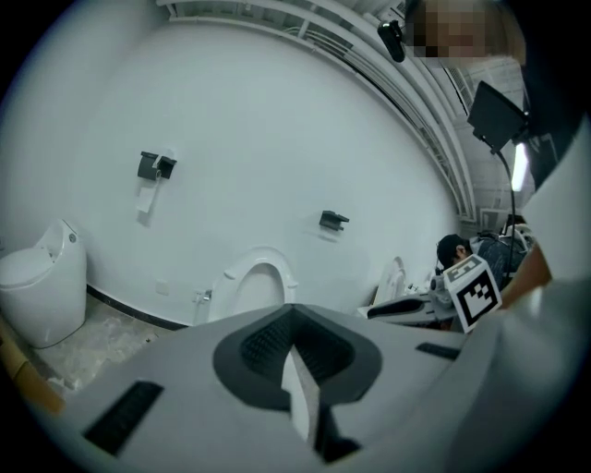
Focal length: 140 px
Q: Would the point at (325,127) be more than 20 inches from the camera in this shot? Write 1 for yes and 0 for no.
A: 1
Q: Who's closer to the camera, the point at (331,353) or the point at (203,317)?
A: point at (331,353)
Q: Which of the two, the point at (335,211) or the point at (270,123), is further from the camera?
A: point at (335,211)
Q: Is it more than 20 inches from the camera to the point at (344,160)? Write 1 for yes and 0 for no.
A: 1
